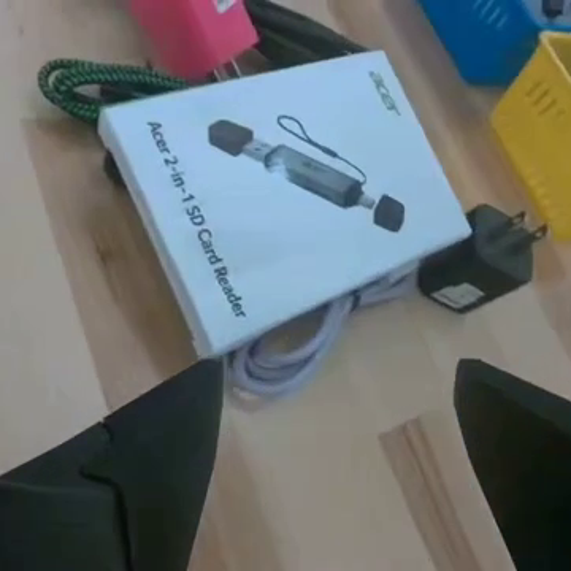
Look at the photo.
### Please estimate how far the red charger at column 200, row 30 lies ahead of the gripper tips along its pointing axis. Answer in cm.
I'd say 12.3 cm.

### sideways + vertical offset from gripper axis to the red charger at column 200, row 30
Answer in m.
Go 0.046 m to the left and 0.079 m up.

